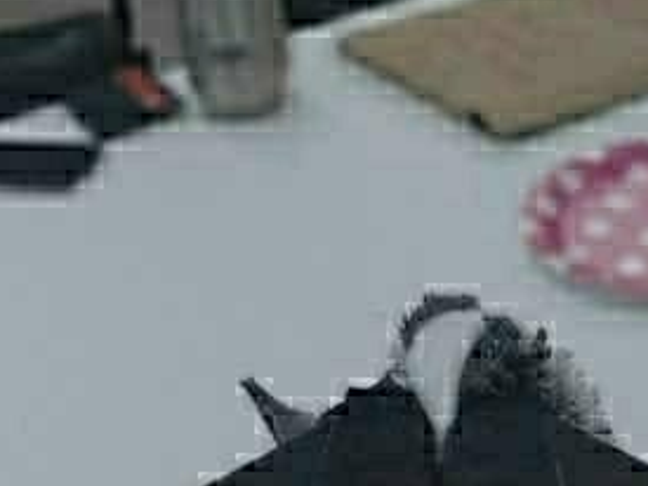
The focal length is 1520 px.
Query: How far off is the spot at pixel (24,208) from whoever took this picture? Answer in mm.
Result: It's about 1093 millimeters away.
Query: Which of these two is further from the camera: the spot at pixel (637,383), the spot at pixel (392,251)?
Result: It's the spot at pixel (392,251).
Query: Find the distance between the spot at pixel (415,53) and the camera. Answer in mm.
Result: Maybe 1201 millimeters.
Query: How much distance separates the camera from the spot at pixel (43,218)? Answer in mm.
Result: Roughly 1077 millimeters.
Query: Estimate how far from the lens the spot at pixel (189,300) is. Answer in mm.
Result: About 951 millimeters from the camera.
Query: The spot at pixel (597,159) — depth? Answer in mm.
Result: Approximately 1009 millimeters.
